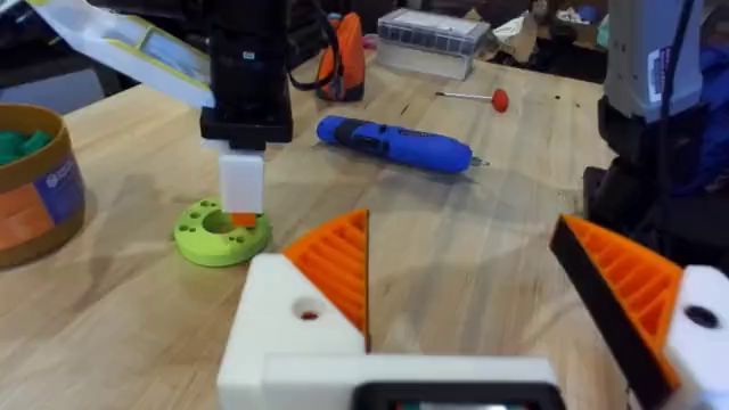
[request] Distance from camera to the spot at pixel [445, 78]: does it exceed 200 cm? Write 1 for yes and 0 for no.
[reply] 0
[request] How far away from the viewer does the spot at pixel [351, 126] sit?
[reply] 54.5 cm
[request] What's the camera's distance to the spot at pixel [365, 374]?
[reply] 10.0 cm
